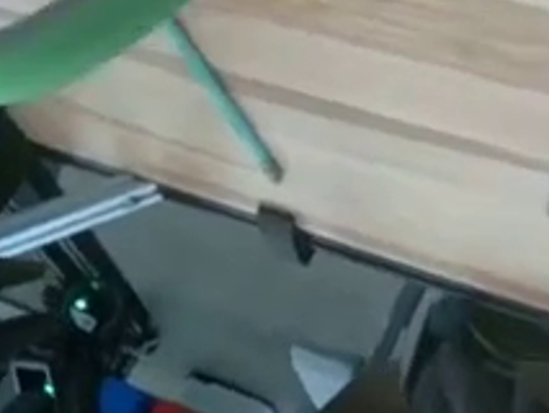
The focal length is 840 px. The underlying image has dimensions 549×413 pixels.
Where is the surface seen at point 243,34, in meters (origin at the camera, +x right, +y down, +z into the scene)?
(-0.013, -0.080, 0.401)

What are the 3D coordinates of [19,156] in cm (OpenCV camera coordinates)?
(-17.7, -3.5, 62.2)

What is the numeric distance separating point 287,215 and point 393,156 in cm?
12.4

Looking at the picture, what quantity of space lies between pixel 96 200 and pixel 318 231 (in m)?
0.16

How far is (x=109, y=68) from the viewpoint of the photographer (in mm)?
488

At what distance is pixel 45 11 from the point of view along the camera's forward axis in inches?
4.38

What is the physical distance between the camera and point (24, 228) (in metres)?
0.59

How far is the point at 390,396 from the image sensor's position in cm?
9.1

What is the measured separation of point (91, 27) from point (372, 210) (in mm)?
380

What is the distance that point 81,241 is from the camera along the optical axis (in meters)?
0.75

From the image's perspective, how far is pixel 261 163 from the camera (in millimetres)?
487

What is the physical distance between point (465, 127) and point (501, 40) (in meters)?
0.06

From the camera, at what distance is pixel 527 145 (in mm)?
365

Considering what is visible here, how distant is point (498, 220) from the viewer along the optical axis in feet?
1.40

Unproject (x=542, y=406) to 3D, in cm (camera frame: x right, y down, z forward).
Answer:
(2.9, 2.2, 8.8)

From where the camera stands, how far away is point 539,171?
377mm
